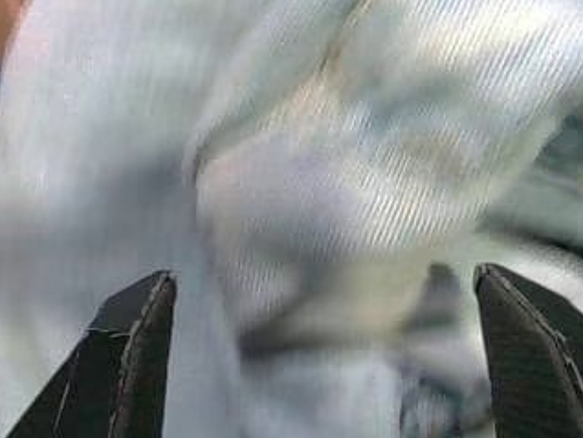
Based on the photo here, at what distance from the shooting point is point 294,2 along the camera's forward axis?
0.13 metres

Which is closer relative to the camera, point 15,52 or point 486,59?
point 486,59

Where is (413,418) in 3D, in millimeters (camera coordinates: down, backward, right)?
(38, -146, 23)

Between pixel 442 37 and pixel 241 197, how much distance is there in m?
0.04

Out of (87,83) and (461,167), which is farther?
(87,83)

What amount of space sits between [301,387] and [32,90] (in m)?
0.09

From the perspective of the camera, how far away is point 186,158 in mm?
151

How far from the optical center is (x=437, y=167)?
12.4cm

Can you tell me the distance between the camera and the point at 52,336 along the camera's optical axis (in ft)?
0.53

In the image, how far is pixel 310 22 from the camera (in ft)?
0.43

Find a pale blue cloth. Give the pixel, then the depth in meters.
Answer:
(371,112), 0.129 meters

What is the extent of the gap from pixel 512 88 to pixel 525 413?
0.163 feet

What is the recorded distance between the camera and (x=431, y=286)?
141mm

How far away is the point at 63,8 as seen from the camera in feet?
0.54

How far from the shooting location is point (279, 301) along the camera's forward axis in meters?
0.14

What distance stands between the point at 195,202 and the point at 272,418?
4.5cm

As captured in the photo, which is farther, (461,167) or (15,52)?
(15,52)

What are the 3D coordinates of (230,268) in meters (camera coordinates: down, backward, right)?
(0.009, -0.141, -0.012)
